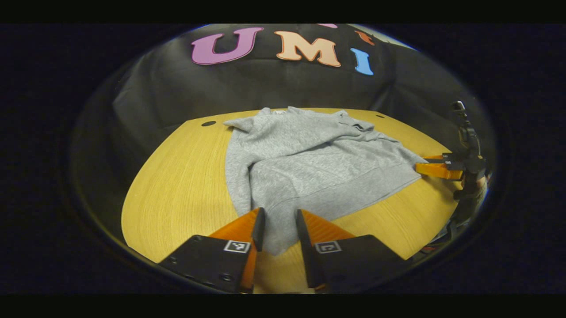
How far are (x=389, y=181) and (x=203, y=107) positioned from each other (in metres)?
0.696

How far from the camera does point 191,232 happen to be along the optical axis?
11.1 cm

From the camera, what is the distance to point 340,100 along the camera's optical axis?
664mm

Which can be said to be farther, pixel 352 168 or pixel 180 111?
pixel 180 111

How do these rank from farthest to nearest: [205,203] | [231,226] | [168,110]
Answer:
[168,110] > [205,203] > [231,226]

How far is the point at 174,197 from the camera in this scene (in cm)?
14.8

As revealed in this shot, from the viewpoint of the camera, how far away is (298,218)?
121mm

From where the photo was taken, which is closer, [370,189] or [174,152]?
[370,189]

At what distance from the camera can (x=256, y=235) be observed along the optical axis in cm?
8.8

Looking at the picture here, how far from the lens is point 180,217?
0.408 feet

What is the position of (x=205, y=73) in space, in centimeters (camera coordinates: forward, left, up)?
(41.3, 32.0, 41.5)

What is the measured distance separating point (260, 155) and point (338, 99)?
666 mm

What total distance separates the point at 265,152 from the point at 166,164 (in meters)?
0.205

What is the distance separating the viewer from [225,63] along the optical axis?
1.358ft

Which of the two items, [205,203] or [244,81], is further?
[244,81]

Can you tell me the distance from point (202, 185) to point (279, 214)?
0.393ft

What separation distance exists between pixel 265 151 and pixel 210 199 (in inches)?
4.99

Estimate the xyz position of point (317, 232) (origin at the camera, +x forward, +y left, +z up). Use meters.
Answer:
(0.090, -0.026, -0.059)

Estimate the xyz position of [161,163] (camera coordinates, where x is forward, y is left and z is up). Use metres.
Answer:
(0.212, 0.248, -0.004)

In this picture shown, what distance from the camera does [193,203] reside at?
14.5 cm

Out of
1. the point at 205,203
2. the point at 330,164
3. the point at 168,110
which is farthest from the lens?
the point at 168,110

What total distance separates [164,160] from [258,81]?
51.1 centimetres

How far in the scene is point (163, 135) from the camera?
1.636 feet
